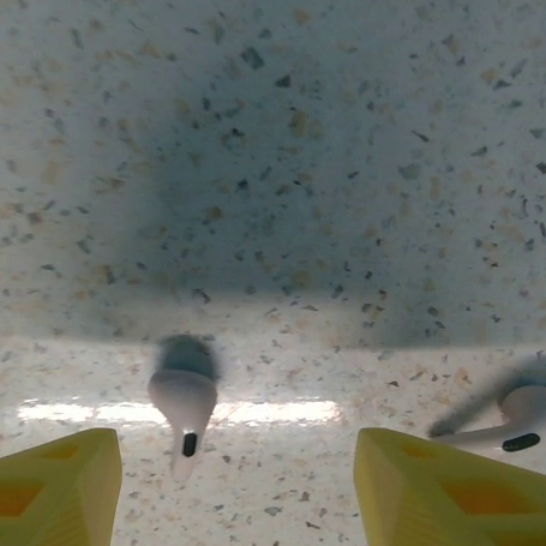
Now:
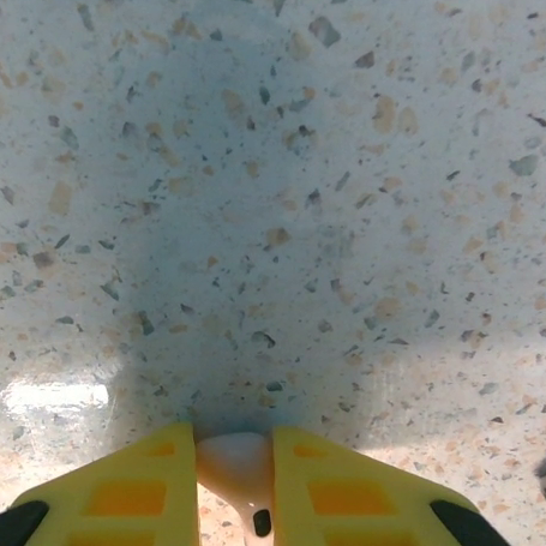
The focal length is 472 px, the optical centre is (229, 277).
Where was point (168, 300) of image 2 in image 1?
[127, 258]
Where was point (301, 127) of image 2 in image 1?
[234, 130]
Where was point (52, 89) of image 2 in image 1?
[49, 89]
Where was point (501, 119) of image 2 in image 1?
[391, 133]
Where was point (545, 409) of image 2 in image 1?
[434, 378]
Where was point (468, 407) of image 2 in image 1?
[369, 370]
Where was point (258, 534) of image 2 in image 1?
[185, 453]
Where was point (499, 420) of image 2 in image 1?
[396, 384]
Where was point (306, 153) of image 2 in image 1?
[237, 149]
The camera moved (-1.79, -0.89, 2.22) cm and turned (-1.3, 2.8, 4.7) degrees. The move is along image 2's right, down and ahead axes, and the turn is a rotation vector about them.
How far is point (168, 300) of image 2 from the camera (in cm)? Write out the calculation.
In image 1: (127, 258)
Lens distortion: small
With the camera's turn undone = (127, 258) rotated by (1.3, -2.8, -4.7) degrees = (101, 256)
Shift in x = 101 - 168 = -67 px
Pixels from centre = 101 - 229 = -128 px
Depth = (focal length × move right - pixels from centre × move ahead) / shift = (472 × (-1.79) - (-128) × 2.22) / (-67) = (-844.88 - (-284.16)) / (-67) = -560.72 / (-67) = 8.4 cm
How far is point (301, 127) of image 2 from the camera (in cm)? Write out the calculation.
In image 1: (234, 130)
Lens distortion: small
With the camera's turn undone = (234, 130) rotated by (1.3, -2.8, -4.7) degrees = (198, 119)
Shift in x = 198 - 301 = -103 px
Pixels from centre = 198 - 229 = -31 px
Depth = (focal length × move right - pixels from centre × move ahead) / shift = (472 × (-1.79) - (-31) × 2.22) / (-103) = (-844.88 - (-68.82)) / (-103) = -776.06 / (-103) = 7.5 cm
